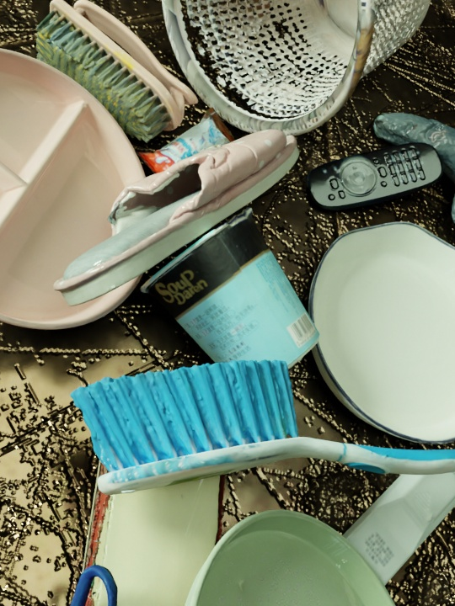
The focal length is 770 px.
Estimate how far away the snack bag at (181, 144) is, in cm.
70.4
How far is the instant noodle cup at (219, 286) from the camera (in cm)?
62.1
